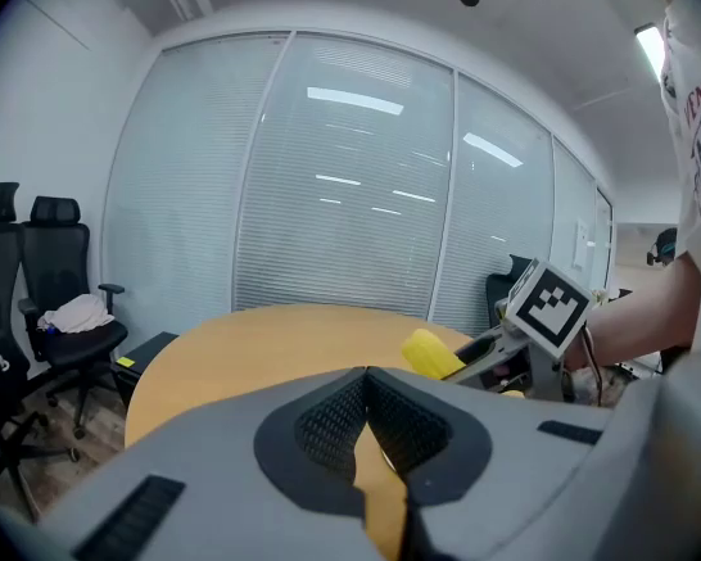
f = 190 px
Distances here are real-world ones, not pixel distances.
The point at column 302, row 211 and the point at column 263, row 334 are 60 cm apart.
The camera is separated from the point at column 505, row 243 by 100 cm.
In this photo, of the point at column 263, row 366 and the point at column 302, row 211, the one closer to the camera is the point at column 263, row 366.
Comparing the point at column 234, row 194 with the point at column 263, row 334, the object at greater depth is the point at column 234, row 194.
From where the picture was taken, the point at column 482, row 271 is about 101 cm away.
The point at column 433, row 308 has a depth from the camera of 102 cm.
